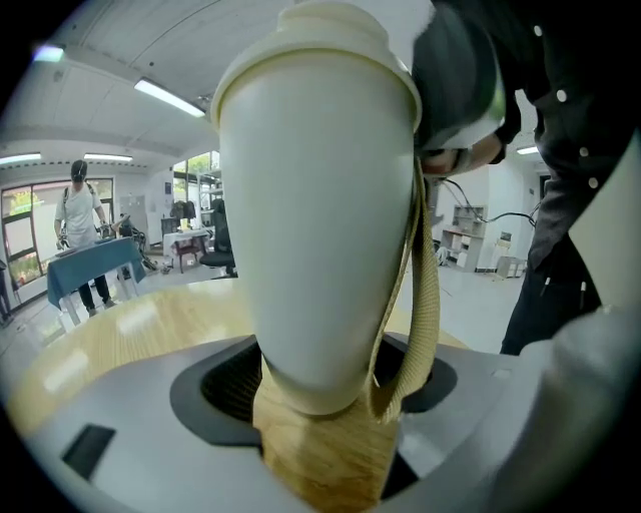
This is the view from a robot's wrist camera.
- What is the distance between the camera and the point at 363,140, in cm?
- 3 cm.
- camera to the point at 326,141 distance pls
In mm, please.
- 30 mm.
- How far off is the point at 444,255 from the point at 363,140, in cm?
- 358 cm.
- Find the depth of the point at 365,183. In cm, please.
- 3 cm.
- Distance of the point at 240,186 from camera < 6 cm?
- Yep.
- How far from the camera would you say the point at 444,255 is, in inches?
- 102 in.
